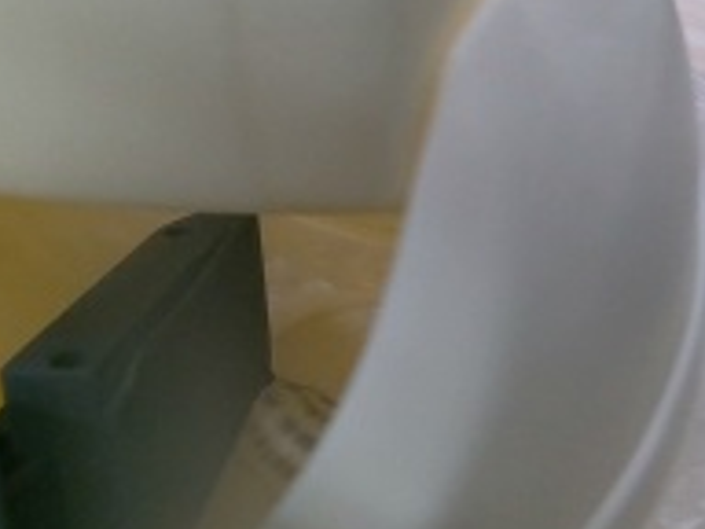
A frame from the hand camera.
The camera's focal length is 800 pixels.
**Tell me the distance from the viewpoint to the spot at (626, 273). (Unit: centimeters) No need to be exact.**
7 centimeters

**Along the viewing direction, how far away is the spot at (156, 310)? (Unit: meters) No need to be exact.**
0.08 meters

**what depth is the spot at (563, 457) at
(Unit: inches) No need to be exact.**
3 inches

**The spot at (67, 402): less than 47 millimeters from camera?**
no

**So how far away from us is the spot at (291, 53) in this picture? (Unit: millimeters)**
49 millimeters

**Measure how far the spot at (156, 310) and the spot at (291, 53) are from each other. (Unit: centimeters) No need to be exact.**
4 centimeters

